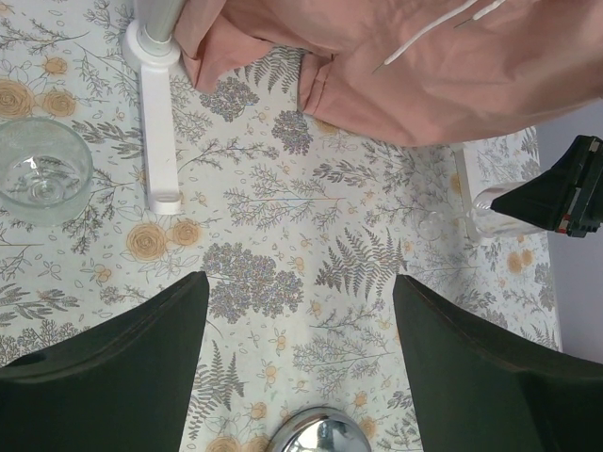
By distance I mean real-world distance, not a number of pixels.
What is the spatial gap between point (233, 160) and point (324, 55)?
0.632 ft

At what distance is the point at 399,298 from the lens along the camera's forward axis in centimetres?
14.5

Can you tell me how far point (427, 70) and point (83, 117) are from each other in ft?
1.22

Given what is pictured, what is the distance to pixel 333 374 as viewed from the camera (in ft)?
1.64

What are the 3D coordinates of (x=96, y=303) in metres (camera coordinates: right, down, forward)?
(-0.197, 0.075, 0.390)

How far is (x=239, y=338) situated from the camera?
451mm

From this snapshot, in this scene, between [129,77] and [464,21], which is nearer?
[464,21]

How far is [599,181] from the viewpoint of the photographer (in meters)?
0.39

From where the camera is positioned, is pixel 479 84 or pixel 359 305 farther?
pixel 359 305

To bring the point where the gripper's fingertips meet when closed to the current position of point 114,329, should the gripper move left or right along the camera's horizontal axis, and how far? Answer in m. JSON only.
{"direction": "left", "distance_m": 0.043}

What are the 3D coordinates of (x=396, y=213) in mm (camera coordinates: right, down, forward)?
(139, -18, 593)

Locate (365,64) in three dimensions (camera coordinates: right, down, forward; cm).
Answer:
(7.8, -19.8, 49.5)

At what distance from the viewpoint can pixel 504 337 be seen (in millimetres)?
87

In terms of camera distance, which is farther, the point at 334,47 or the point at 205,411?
the point at 334,47

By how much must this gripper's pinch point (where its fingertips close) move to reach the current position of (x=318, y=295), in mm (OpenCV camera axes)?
(22, 67, 360)

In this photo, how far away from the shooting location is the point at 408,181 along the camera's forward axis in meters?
0.62

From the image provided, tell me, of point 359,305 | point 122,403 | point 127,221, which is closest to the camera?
point 122,403

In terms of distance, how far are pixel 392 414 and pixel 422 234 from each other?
259 millimetres

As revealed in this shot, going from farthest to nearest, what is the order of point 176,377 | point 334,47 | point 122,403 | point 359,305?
point 359,305, point 334,47, point 176,377, point 122,403

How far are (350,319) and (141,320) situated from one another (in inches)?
17.75

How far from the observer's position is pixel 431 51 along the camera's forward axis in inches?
17.15

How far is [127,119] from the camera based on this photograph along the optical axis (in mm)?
433

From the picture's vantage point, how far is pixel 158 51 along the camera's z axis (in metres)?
0.43

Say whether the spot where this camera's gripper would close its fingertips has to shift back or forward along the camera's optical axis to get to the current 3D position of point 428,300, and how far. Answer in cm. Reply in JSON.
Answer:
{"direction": "back", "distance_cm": 3.7}

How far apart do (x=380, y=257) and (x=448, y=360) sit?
18.84 inches

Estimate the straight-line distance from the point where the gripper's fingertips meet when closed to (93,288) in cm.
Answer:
31.7

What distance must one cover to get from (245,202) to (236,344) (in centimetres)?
16.2
